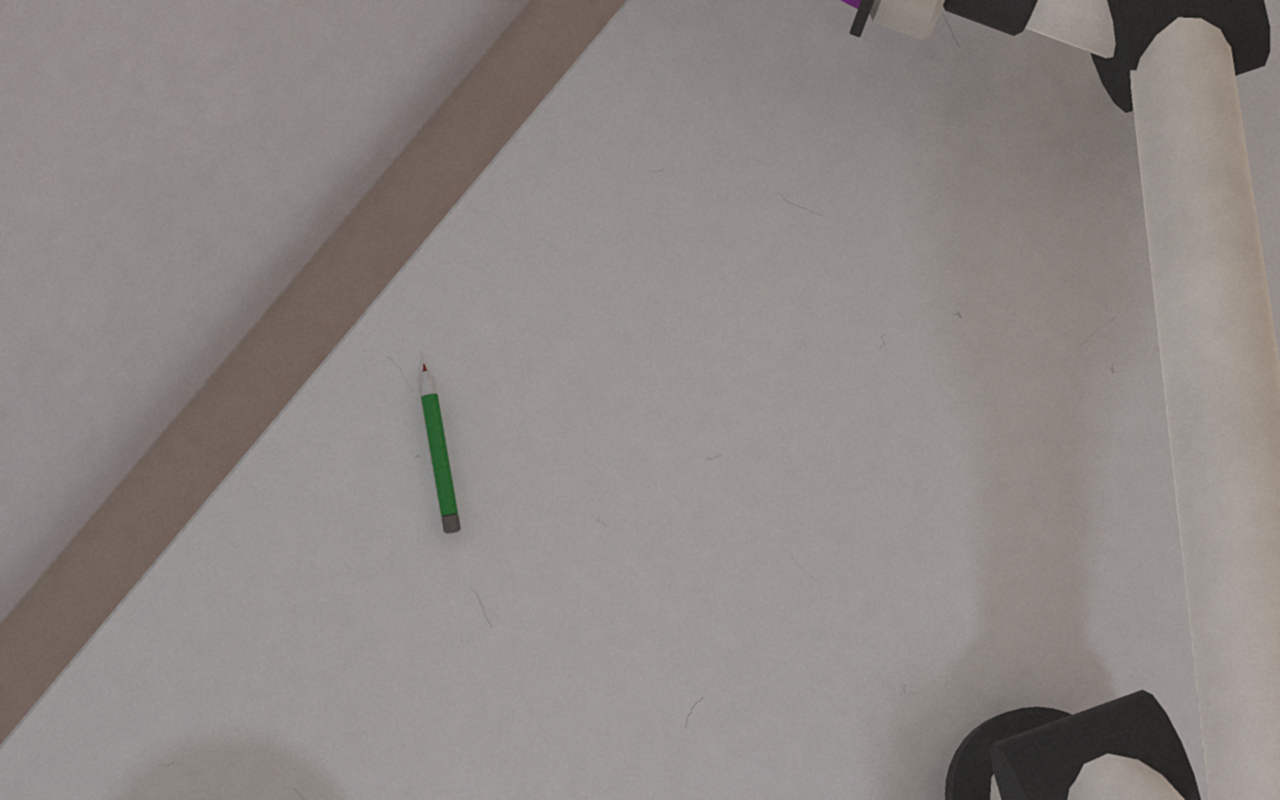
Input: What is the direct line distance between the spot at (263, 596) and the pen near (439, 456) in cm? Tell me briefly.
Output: I'd say 11.3 cm.
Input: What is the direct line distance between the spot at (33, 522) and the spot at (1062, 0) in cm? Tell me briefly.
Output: I'd say 56.2 cm.
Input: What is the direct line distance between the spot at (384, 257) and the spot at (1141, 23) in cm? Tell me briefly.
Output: I'd say 47.8 cm.
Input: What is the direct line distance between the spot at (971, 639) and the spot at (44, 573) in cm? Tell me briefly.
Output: I'd say 48.0 cm.
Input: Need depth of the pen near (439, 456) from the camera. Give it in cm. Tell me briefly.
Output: 116.3 cm.
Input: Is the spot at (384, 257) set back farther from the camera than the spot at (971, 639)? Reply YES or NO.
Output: YES
